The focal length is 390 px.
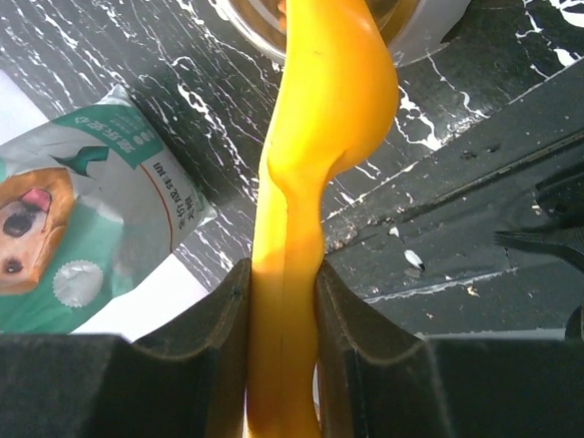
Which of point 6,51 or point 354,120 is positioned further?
point 6,51

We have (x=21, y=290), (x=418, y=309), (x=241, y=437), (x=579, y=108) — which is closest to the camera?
(x=241, y=437)

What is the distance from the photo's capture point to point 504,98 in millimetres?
201

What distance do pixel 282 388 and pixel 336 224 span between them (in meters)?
0.277

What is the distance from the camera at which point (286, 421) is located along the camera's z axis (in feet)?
0.369

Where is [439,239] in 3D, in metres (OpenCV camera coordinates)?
(0.113, 0.015, 0.303)

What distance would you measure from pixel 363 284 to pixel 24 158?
34.8cm

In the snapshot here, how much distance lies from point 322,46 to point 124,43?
37.8 centimetres

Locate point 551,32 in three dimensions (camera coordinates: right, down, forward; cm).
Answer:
(11.4, -8.2, 17.0)

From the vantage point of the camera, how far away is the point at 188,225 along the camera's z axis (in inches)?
19.69

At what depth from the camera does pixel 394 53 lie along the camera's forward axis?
0.591 ft

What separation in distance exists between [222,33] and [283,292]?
0.850 feet

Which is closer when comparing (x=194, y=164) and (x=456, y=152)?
(x=456, y=152)

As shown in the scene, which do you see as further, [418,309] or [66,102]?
[66,102]

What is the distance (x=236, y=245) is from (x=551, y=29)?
47.5 cm

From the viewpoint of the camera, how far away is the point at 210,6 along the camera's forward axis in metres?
0.298

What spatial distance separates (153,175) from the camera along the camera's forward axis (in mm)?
438

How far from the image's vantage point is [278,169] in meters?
0.128

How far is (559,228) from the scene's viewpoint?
0.742ft

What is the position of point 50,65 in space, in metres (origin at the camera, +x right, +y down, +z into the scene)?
(-0.394, -0.250, 0.630)

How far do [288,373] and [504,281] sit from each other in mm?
227

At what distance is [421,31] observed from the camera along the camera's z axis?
0.536ft

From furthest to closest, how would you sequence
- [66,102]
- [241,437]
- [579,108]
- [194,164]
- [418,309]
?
[66,102], [194,164], [418,309], [579,108], [241,437]
